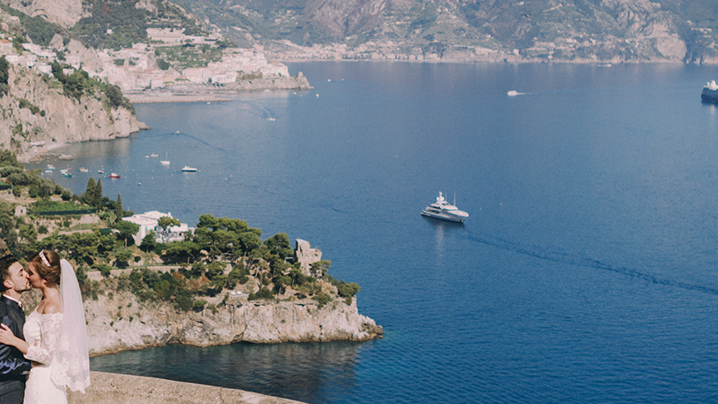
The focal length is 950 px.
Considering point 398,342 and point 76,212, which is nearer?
point 398,342

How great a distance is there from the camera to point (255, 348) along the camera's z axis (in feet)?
202

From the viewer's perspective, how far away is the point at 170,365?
57732 mm

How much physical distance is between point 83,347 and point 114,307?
56.5 m

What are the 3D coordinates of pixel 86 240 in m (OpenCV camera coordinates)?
(-18.65, 2.61, 64.49)

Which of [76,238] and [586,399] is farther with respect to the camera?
[76,238]

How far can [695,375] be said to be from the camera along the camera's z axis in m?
53.0

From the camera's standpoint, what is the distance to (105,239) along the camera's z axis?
6598 centimetres

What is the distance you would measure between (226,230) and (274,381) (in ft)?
54.6

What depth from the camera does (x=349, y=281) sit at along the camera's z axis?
2796 inches

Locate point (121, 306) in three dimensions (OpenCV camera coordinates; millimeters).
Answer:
(-15344, 6668, 61210)

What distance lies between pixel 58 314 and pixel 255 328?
57.0m

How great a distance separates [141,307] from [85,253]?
5.24 metres

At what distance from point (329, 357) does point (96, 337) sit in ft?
47.5

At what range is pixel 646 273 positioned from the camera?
7315 centimetres

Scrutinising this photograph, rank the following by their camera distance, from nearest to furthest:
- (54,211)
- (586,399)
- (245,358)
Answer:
(586,399), (245,358), (54,211)

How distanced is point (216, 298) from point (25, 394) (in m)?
57.5

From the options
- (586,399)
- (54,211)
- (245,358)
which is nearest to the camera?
(586,399)

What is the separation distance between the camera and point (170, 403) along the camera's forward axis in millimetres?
8195

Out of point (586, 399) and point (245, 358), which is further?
point (245, 358)

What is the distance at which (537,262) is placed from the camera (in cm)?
7805

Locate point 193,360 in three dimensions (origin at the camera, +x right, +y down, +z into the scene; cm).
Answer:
(-1023, 968, 5894)

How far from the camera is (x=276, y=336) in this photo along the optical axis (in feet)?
205
